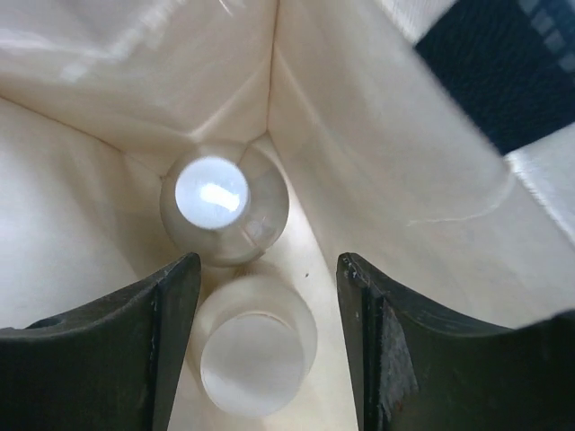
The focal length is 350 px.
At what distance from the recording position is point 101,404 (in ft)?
0.226

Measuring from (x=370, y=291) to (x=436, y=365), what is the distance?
0.136 feet

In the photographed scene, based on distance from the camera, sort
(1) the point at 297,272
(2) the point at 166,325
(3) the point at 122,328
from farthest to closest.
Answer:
(1) the point at 297,272 > (2) the point at 166,325 > (3) the point at 122,328

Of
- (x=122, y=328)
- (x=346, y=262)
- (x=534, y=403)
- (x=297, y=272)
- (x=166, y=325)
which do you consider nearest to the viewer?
(x=534, y=403)

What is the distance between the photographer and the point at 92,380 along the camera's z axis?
0.211 feet

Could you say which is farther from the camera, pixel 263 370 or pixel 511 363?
pixel 263 370

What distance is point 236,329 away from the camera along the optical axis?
15.7 cm

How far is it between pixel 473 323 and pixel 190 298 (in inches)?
3.85

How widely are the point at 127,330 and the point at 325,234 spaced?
0.220m

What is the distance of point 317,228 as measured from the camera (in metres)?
0.298

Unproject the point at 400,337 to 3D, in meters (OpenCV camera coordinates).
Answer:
(0.025, 0.026, 0.077)

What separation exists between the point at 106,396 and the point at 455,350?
0.066 metres

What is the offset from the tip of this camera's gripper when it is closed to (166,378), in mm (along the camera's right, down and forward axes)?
(-29, 32, -43)

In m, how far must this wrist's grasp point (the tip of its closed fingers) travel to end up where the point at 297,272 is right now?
0.162

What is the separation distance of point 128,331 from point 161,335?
0.077ft

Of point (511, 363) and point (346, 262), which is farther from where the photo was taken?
point (346, 262)

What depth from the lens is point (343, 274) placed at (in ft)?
0.461

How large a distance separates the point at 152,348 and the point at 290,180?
8.60 inches

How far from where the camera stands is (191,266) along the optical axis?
13.7 centimetres

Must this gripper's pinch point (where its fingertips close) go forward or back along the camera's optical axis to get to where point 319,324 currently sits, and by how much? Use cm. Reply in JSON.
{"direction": "forward", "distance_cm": 16.0}

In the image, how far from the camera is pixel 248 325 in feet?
0.517

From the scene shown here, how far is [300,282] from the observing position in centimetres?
30.8

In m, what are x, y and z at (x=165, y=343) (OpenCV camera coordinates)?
(-0.037, 0.037, 0.105)

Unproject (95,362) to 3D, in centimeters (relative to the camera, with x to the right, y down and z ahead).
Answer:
(-3.6, 2.7, 6.5)

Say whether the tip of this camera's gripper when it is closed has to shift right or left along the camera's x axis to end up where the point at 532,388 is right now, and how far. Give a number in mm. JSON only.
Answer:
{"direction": "right", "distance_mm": 38}

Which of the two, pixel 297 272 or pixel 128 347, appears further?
pixel 297 272

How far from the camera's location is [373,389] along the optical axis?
0.323 feet
